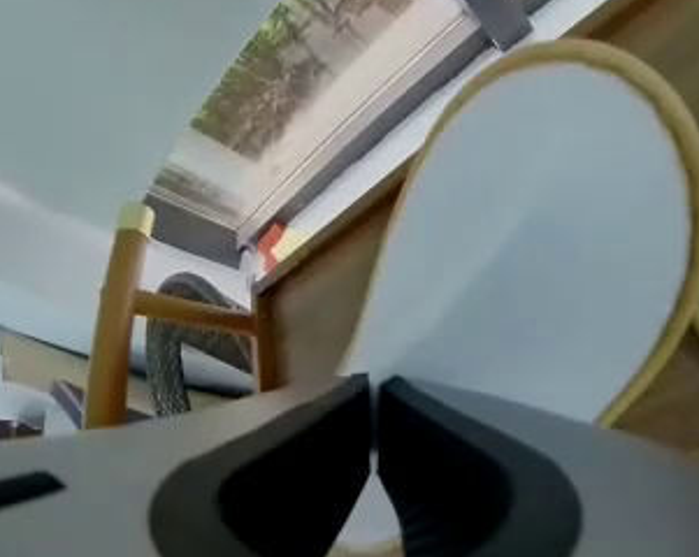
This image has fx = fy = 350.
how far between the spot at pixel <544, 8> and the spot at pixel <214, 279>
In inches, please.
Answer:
40.7
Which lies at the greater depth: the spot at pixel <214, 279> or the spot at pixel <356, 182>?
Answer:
spot at pixel <214, 279>
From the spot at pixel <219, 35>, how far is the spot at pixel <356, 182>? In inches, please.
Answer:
16.8
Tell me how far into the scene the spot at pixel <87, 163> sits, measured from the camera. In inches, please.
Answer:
23.3
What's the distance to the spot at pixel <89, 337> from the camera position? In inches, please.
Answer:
32.8
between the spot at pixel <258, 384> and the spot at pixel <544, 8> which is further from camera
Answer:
spot at pixel <544, 8>
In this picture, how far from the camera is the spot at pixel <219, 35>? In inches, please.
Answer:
16.7
